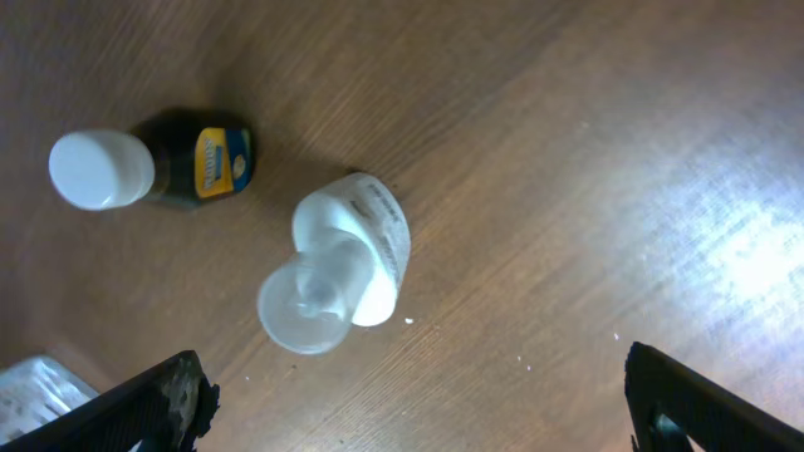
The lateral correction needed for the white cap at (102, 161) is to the left.
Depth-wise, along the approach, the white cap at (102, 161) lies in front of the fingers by 7.4cm.
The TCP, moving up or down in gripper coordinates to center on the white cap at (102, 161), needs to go 3.0cm up.
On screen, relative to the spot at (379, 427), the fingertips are higher.
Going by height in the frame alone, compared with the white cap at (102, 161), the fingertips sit lower.
